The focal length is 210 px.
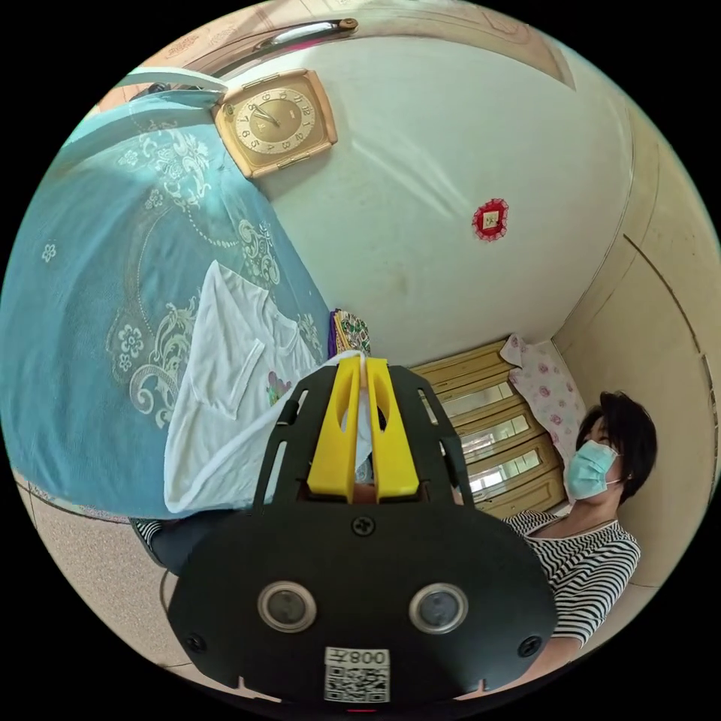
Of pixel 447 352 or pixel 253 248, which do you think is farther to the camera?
pixel 447 352

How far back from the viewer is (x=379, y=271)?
3.391 feet

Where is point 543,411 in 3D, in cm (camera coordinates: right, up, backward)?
(159.7, -40.3, -143.4)

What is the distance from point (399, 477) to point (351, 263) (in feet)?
3.442

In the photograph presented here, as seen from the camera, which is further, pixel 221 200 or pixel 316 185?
pixel 316 185

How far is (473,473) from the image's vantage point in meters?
1.505

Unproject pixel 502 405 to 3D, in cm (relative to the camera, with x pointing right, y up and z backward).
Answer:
(126.6, -35.8, -164.8)

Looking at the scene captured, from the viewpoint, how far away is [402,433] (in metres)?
0.078

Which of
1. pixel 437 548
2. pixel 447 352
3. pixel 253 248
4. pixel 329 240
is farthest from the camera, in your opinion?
pixel 447 352

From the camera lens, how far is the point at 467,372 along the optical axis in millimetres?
1841

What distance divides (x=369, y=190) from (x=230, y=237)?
0.585 m

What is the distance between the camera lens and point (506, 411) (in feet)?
5.301

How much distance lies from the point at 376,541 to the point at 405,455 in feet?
0.107

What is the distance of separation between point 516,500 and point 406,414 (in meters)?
2.043

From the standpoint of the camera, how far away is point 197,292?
0.272 metres

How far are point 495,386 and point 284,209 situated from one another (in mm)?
2045

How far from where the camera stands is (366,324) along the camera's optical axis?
4.510 feet

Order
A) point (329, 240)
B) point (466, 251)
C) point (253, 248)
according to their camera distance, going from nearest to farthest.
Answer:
point (253, 248) < point (329, 240) < point (466, 251)

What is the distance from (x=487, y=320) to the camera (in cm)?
157.8

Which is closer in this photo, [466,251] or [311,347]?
[311,347]

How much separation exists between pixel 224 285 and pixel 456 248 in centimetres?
109.1

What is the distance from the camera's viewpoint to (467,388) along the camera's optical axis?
1.773 metres

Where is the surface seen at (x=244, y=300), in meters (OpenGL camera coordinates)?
(-0.254, 0.140, -0.396)
